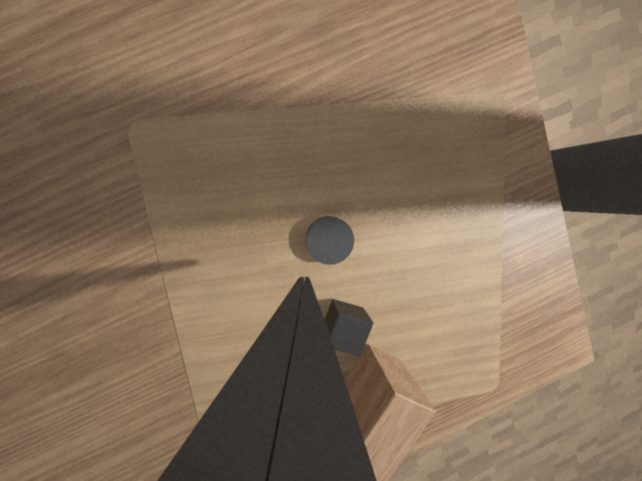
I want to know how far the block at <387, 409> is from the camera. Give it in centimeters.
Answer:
I'd say 17.2 cm.
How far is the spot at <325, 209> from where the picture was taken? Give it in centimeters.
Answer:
Approximately 20.3 cm.
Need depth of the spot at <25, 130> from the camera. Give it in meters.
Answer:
It's about 0.168 m away.
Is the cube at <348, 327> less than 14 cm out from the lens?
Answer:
no
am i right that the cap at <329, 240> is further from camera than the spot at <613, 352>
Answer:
no
